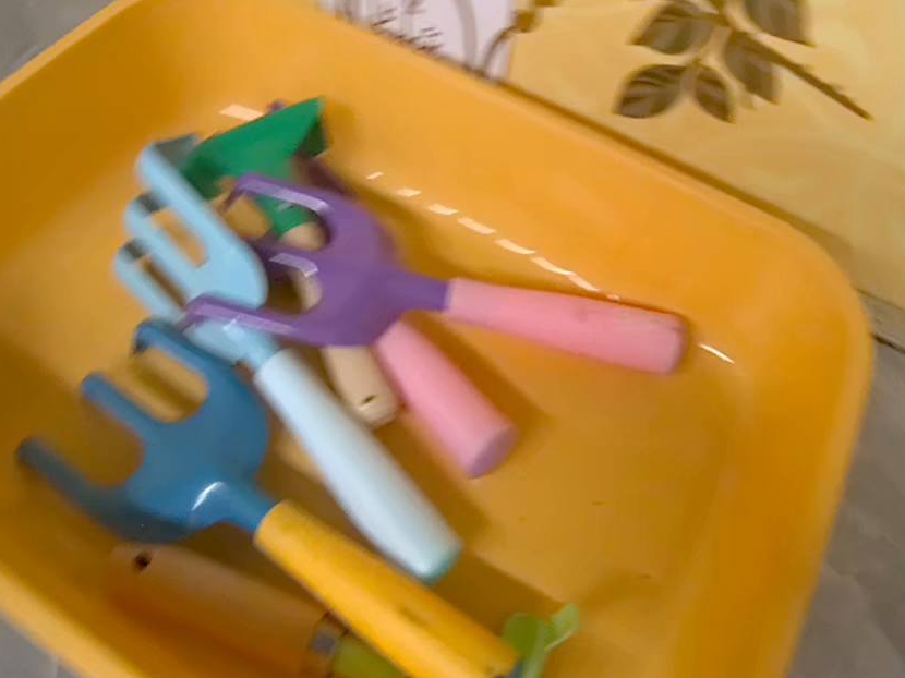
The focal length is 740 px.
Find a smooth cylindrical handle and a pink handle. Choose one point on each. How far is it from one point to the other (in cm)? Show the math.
Smooth cylindrical handle: at (429, 639), depth ~ 24.3 cm
Pink handle: at (435, 389), depth ~ 30.6 cm
Difference in the image plane ~ 7.3 cm
Depth difference = 30.6 - 24.3 = 6.3 cm
Straight-line distance = sqrt(difference in the image plane**2 + depth difference**2) = sqrt(7.3**2 + 6.3**2) = 9.6 cm
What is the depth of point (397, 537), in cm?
27.0
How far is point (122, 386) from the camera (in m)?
0.319
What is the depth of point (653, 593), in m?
0.287
